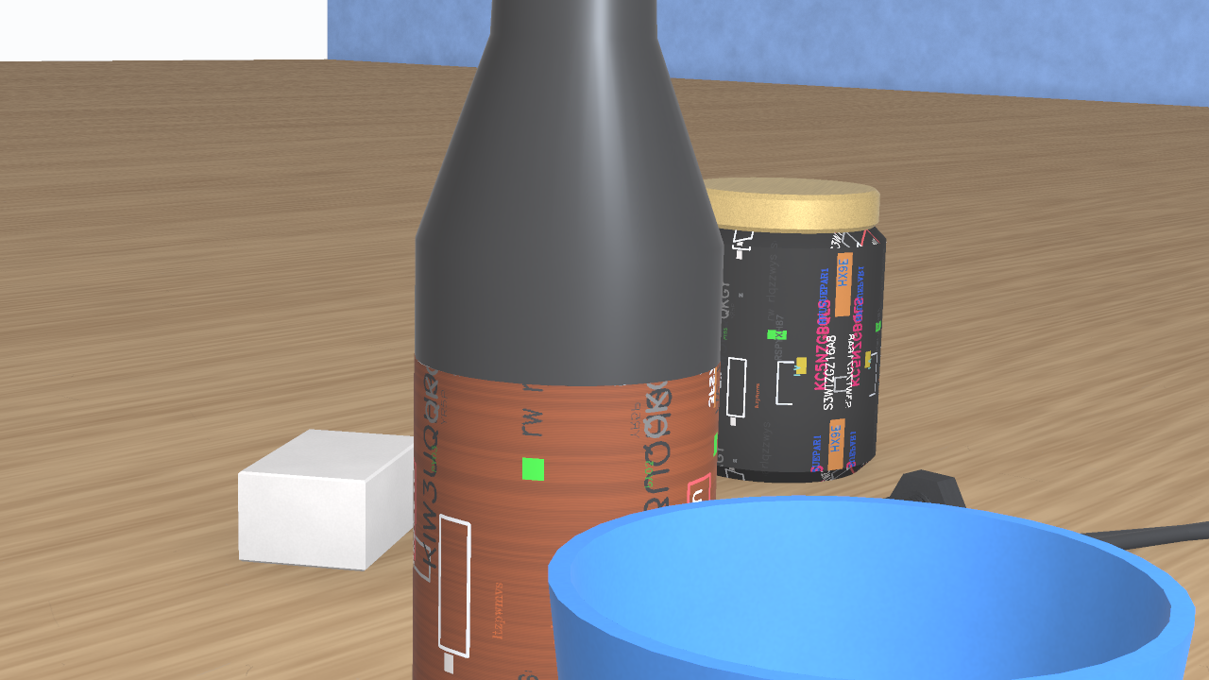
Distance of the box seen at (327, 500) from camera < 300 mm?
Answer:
no
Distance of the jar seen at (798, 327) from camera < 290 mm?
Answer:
no
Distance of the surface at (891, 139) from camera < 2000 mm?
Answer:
no
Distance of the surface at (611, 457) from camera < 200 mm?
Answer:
no
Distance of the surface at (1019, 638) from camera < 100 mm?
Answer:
no
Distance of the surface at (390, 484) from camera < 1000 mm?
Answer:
yes
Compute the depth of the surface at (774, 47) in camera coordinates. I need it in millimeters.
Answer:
roughly 4788 mm
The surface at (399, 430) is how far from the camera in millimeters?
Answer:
roughly 807 mm
